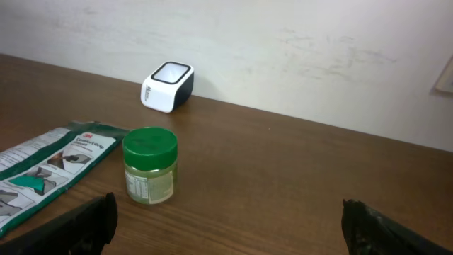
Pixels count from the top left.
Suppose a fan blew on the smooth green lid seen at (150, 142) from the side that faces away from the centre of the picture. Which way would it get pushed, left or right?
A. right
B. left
A
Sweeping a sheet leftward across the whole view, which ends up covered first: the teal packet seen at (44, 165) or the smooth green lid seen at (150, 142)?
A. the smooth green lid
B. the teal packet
A
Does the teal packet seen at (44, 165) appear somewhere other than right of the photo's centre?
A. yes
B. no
A
